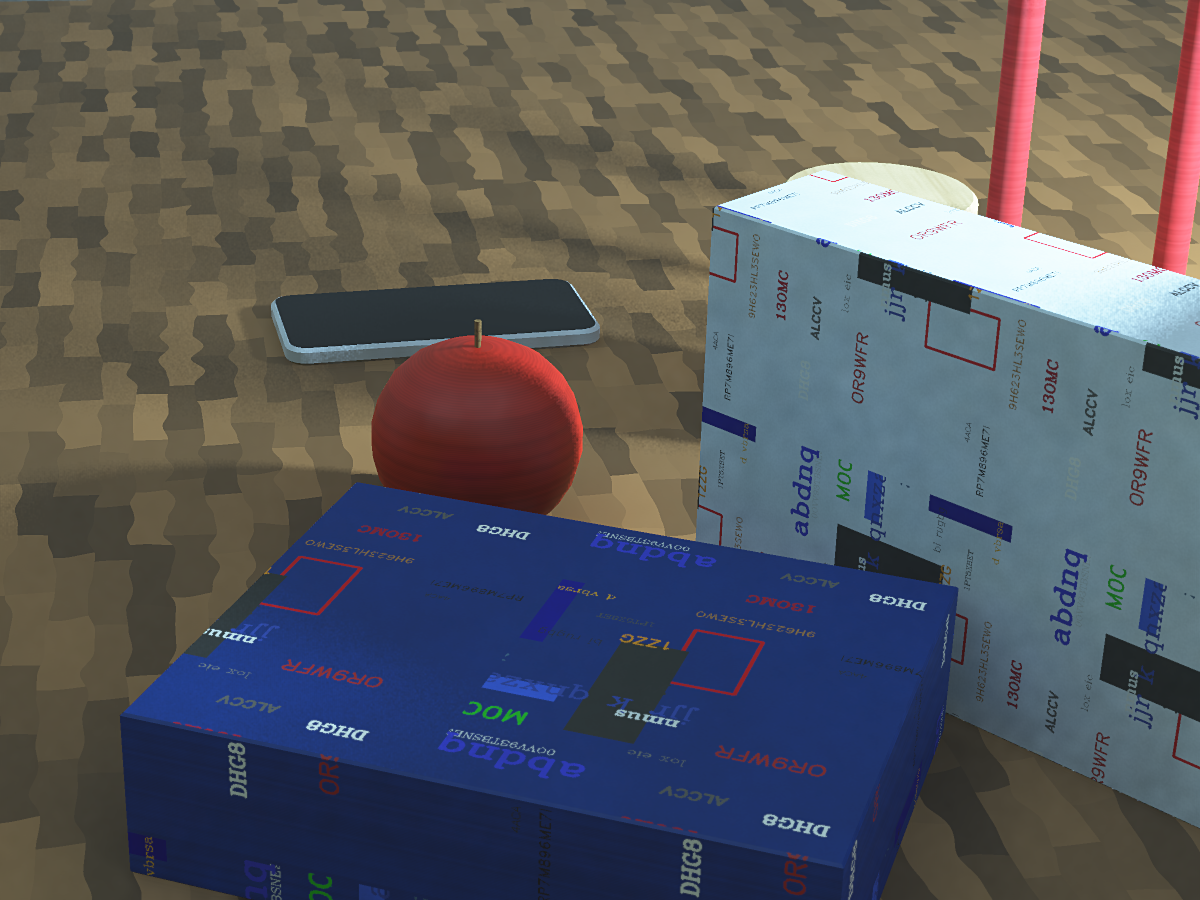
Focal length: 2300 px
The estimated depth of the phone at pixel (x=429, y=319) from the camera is 104cm.
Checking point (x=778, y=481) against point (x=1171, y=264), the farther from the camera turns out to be point (x=1171, y=264).
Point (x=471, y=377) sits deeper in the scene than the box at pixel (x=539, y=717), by 18cm.
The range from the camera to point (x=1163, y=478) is 67cm.
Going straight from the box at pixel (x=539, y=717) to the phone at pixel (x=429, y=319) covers 42cm.
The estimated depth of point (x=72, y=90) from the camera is 139cm.
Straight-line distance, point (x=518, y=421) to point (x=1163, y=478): 25cm.
